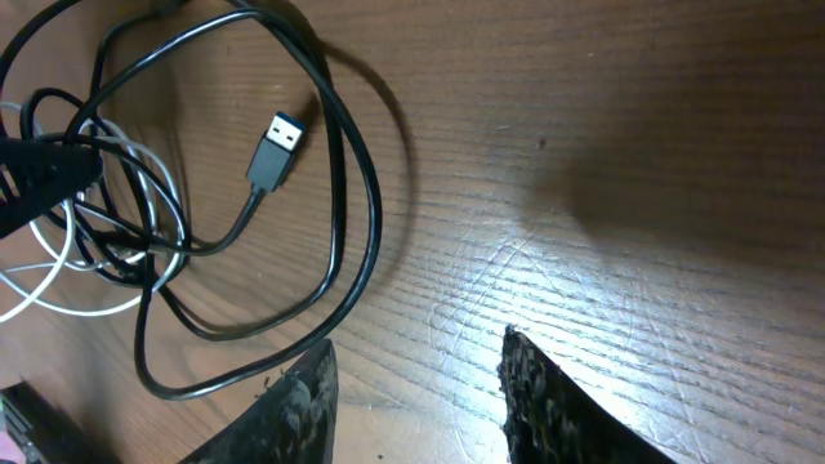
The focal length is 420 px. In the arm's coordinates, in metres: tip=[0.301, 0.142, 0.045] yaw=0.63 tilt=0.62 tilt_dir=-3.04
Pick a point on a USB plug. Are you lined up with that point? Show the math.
USB plug: at (273, 159)
Going straight down, the gripper lands at: (496, 313)
Error right in the picture ≈ -0.094 m
Error up in the picture ≈ 0.053 m
Picture right, in the arm's axes = (cos(yaw), sin(yaw)) = (cos(0.63), sin(0.63)) = (0.808, 0.589)
Picture up, in the arm's axes = (-sin(yaw), cos(yaw)) = (-0.589, 0.808)
Move = error right * picture right + error up * picture up = -0.094 * (0.808, 0.589) + 0.053 * (-0.589, 0.808) = (-0.107, -0.013) m
Target = tip + move = (0.301, 0.142) + (-0.107, -0.013) = (0.194, 0.129) m
Length of the move = sqrt((-0.107)^2 + (-0.013)^2) = 0.108 m
Lined up (within 0.02 m)? 0.108 >= 0.02, so no
